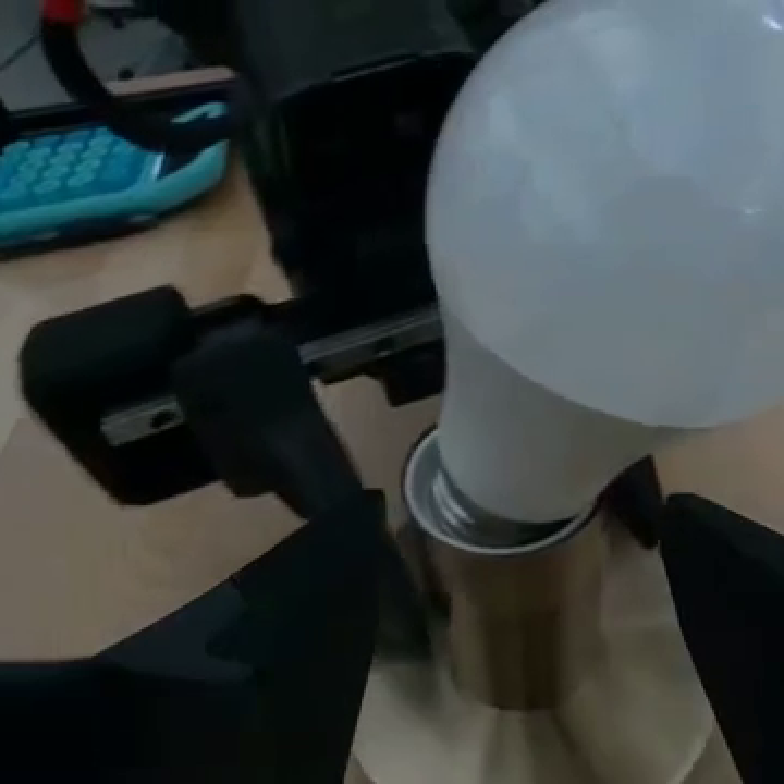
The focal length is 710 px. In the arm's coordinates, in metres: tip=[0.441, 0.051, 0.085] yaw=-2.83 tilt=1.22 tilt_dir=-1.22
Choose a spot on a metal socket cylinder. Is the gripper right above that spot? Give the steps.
Metal socket cylinder: at (515, 569)
Where the gripper would land: (523, 514)
Error right in the image ≈ -0.002 m
Error up in the image ≈ 0.014 m (as if seen from straight overhead; perspective puts the point's pixel below the landing spot)
Image right, in the arm's axes = (cos(yaw), sin(yaw)) = (cos(-2.83), sin(-2.83)) = (-0.952, -0.307)
Image up, in the arm's axes = (-sin(yaw), cos(yaw)) = (0.307, -0.952)
Move = error right × image right + error up × image up = -0.002 × (-0.952, -0.307) + 0.014 × (0.307, -0.952) = (0.006, -0.013) m
Goal = tip + move = (0.441, 0.051) + (0.006, -0.013) = (0.447, 0.038) m
Length of the move = √(0.006² + (-0.013)²) = 0.014 m
Lined up (within 0.02 m)? 0.014 < 0.02, so yes
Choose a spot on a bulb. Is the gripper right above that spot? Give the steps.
Bulb: at (658, 221)
Where the gripper would land: (523, 514)
Error right in the image ≈ 0.017 m
Error up in the image ≈ -0.001 m
Image right, in the arm's axes = (cos(yaw), sin(yaw)) = (cos(-2.83), sin(-2.83)) = (-0.952, -0.307)
Image up, in the arm's axes = (-sin(yaw), cos(yaw)) = (0.307, -0.952)
Move = error right × image right + error up × image up = 0.017 × (-0.952, -0.307) + (-0.001) × (0.307, -0.952) = (-0.016, -0.004) m
Goal = tip + move = (0.441, 0.051) + (-0.016, -0.004) = (0.425, 0.047) m
Length of the move = √((-0.016)² + (-0.004)²) = 0.016 m
Lined up (within 0.02 m)? 0.016 < 0.02, so yes
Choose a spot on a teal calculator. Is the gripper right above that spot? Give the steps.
Teal calculator: at (72, 181)
Where the gripper would land: (523, 514)
Error right in the image ≈ -0.237 m
Error up in the image ≈ 0.312 m
Image right, in the arm's axes = (cos(yaw), sin(yaw)) = (cos(-2.83), sin(-2.83)) = (-0.952, -0.307)
Image up, in the arm's axes = (-sin(yaw), cos(yaw)) = (0.307, -0.952)
Move = error right × image right + error up × image up = -0.237 × (-0.952, -0.307) + 0.312 × (0.307, -0.952) = (0.321, -0.224) m
Goal = tip + move = (0.441, 0.051) + (0.321, -0.224) = (0.762, -0.173) m
Length of the move = √(0.321² + (-0.224)²) = 0.391 m
Lined up (within 0.02 m)? 0.391 ≥ 0.02, so no
